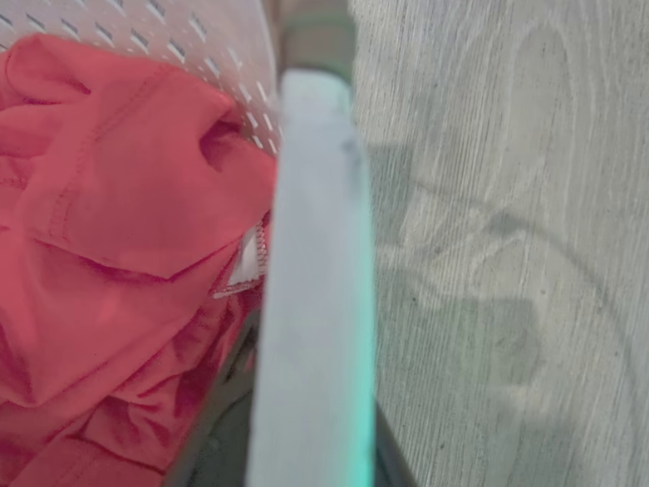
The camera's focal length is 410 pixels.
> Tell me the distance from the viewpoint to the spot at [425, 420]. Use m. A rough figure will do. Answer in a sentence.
Seen from the camera, the spot at [425, 420] lies at a depth of 0.22 meters.
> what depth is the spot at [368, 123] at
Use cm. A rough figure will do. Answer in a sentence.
The camera sees the spot at [368, 123] at a depth of 22 centimeters.
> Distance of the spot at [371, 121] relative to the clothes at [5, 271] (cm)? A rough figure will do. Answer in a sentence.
The spot at [371, 121] lies at a distance from the clothes at [5, 271] of about 18 centimeters.
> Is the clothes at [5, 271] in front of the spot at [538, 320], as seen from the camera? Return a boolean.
True
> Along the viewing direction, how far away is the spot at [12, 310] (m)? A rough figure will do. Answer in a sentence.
The z-distance from the camera to the spot at [12, 310] is 0.13 meters.
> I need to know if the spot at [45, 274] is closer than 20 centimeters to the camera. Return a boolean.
True
